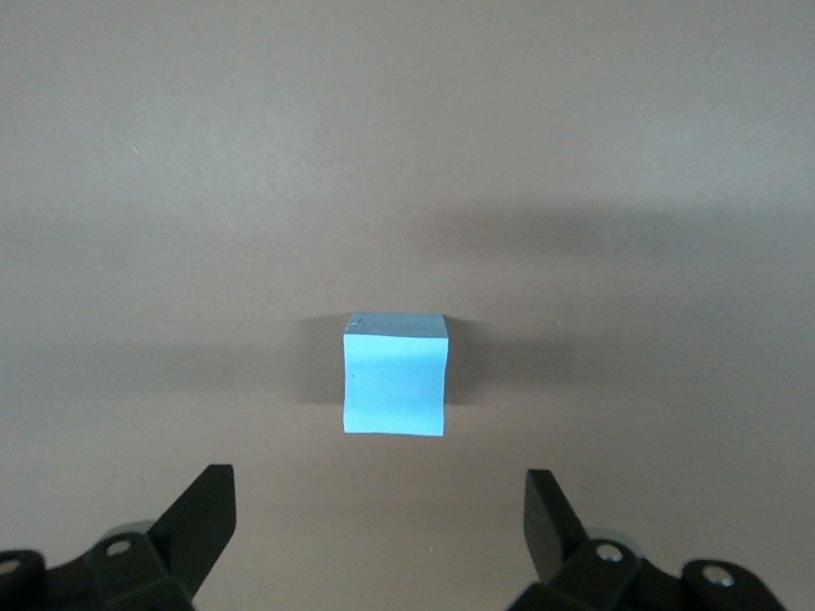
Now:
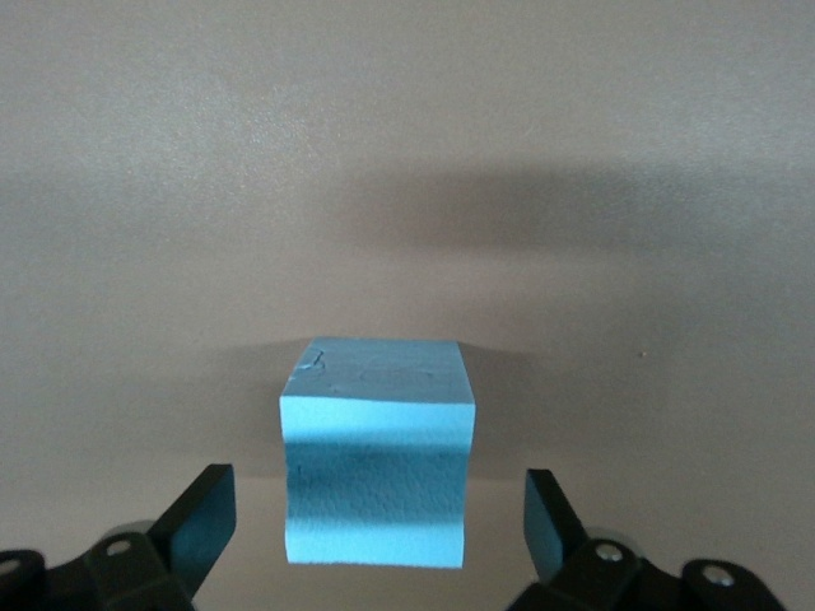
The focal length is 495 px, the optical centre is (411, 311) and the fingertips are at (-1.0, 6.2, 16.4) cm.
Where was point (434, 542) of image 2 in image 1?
[427, 421]
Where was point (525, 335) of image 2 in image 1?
[488, 311]
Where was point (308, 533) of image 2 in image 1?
[356, 415]
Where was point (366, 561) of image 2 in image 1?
[388, 431]
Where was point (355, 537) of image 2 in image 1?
[382, 417]
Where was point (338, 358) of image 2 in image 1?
[371, 320]
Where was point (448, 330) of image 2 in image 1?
[438, 307]
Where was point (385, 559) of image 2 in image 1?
[399, 430]
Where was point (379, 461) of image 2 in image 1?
[396, 370]
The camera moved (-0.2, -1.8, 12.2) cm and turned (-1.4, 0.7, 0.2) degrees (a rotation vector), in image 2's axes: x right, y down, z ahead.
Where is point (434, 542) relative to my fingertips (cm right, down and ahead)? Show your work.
Same point in image 1: (427, 421)
Lens distortion: small
With the camera's turn undone = (427, 421) rotated by (1.4, -0.7, -0.2) degrees = (421, 408)
Parallax in y = 408 − 542 = -134 px
Pixels from centre = 408 − 311 = 97 px
Depth = (focal length × move down − pixels from centre × move ahead) ÷ parallax = (495 × (-1.8) − 97 × 12.2) ÷ (-134) = (-891 − 1183.4) ÷ (-134) = -2074.4 ÷ (-134) = 15.5 cm
Right of the camera = (x − centre x) × depth ÷ focal length = (434 − 411) × 15.5 ÷ 495 = 0.7 cm
Down from the camera = (y − centre y) × depth ÷ focal length = (542 − 311) × 15.5 ÷ 495 = 7.2 cm
Offset = (right, down, depth) − fingertips = (0.7, 7.2, 15.5) − (-1.0, 6.2, 16.4) = (1.7, 1.0, -0.9) cm
Is that point where the fingertips would close? yes
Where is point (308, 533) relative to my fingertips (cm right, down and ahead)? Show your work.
Same point in image 1: (356, 415)
Lens distortion: small
With the camera's turn undone = (356, 415) rotated by (1.4, -0.7, -0.2) degrees = (350, 403)
Parallax in y = 403 − 533 = -130 px
Pixels from centre = 403 − 311 = 92 px
Depth = (focal length × move down − pixels from centre × move ahead) ÷ parallax = (495 × (-1.8) − 92 × 12.2) ÷ (-130) = (-891 − 1122.4) ÷ (-130) = -2013.4 ÷ (-130) = 15.5 cm
Right of the camera = (x − centre x) × depth ÷ focal length = (308 − 411) × 15.5 ÷ 495 = -3.2 cm
Down from the camera = (y − centre y) × depth ÷ focal length = (533 − 311) × 15.5 ÷ 495 = 7.0 cm
Offset = (right, down, depth) − fingertips = (-3.2, 7.0, 15.5) − (-1.0, 6.2, 16.4) = (-2.2, 0.8, -0.9) cm
Is that point where the fingertips would close? maybe
